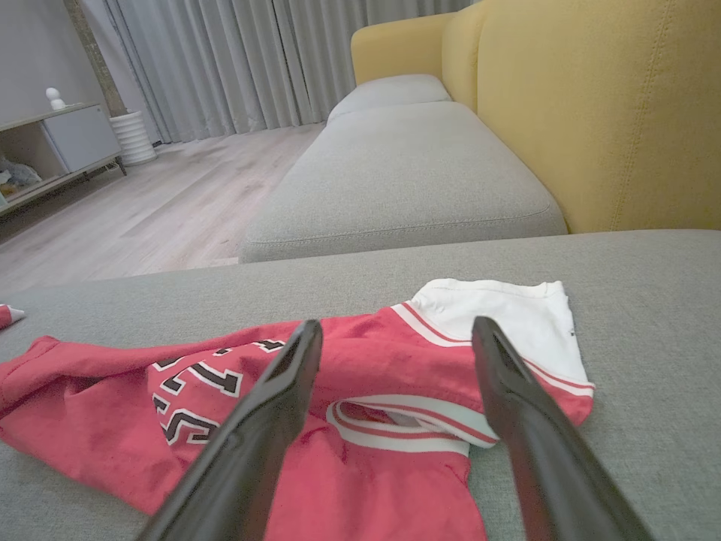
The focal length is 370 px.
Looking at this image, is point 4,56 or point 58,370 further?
point 4,56

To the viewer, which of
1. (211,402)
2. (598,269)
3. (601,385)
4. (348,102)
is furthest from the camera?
(348,102)

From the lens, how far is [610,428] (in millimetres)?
197

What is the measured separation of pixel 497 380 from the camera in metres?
0.082

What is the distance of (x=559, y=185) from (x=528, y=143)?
0.211 m

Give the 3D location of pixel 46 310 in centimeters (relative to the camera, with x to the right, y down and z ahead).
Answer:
(-37.2, 4.8, 45.8)

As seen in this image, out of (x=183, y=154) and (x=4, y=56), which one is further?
(x=183, y=154)

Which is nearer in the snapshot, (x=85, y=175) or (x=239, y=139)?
(x=85, y=175)

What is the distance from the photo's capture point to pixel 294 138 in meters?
3.168

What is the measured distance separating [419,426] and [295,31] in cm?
381.4

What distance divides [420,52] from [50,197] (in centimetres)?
270.4

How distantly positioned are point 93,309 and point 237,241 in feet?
3.620

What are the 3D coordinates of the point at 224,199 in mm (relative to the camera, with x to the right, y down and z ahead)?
(-702, -363, 2017)

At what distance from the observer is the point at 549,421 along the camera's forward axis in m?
0.069

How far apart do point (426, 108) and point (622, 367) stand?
4.103ft

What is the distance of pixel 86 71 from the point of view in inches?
118.72

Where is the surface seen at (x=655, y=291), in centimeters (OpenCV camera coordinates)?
(25.4, 1.7, 29.6)

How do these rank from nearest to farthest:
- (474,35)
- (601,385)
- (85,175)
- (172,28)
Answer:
(601,385) → (474,35) → (85,175) → (172,28)

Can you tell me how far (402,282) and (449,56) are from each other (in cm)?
213.2

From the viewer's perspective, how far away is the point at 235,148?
3.169 meters

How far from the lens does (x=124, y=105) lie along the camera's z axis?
314.0cm

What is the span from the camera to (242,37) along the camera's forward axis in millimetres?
3388

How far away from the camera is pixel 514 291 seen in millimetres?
314
